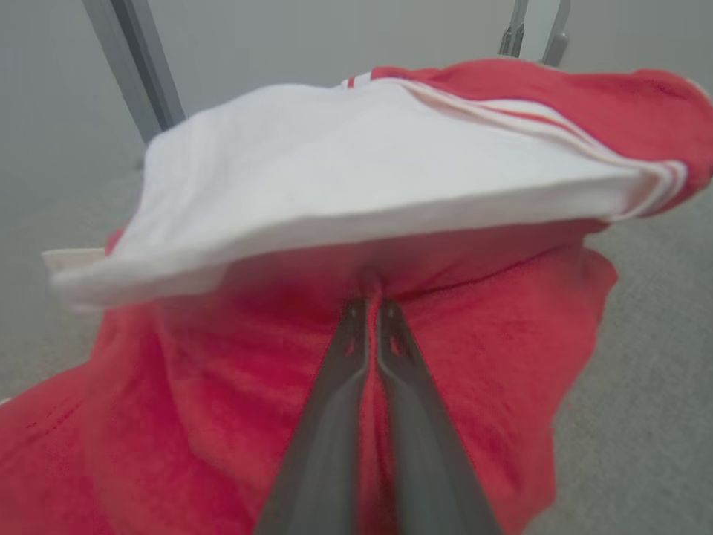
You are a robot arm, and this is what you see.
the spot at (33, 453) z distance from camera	11.8 cm
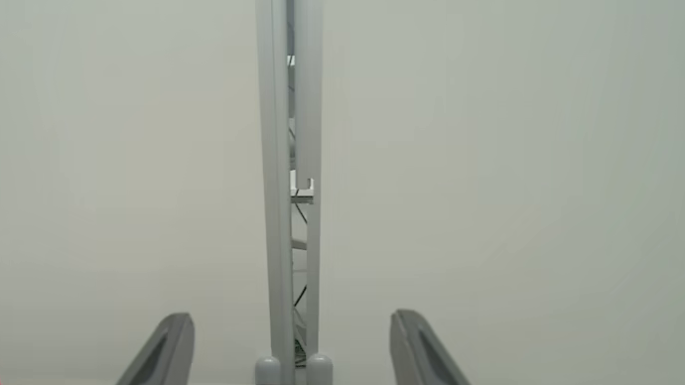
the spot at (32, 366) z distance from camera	66.3 cm
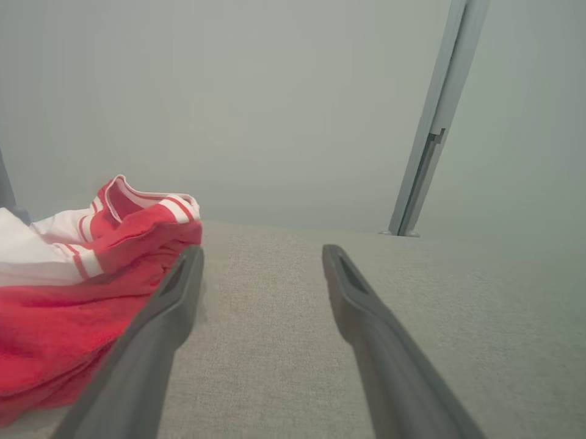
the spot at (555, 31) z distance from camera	61.0 cm
